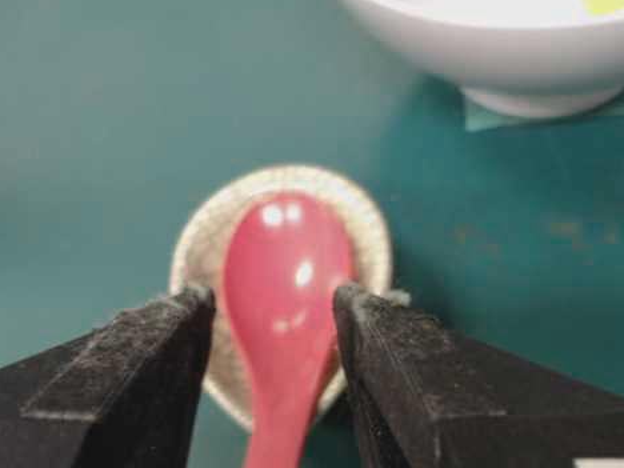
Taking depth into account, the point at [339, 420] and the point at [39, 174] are 16.6 cm apart.
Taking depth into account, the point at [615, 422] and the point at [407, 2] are 26.0 cm apart.
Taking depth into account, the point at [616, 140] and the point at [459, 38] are 8.6 cm apart.
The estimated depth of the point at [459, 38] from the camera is 24.0 cm.
